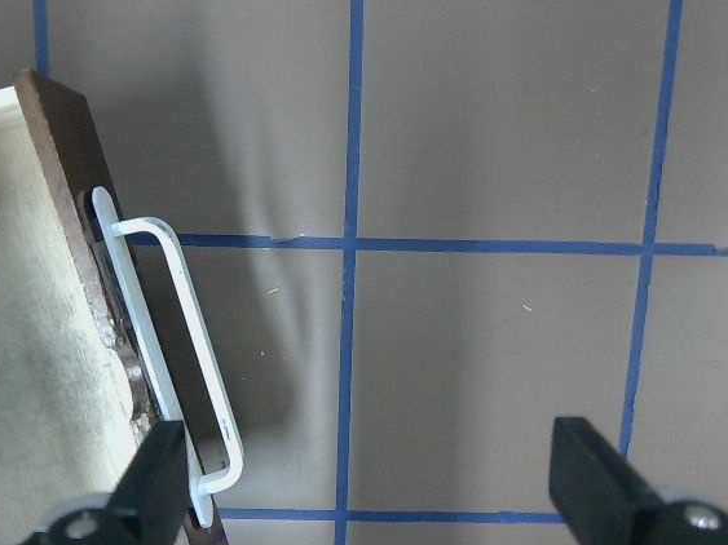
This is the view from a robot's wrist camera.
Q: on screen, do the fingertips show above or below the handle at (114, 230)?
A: Below.
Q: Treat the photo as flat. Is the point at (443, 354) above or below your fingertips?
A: Above.
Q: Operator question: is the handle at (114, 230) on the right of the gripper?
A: No.
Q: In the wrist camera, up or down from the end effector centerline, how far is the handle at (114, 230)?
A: Up by 0.034 m.
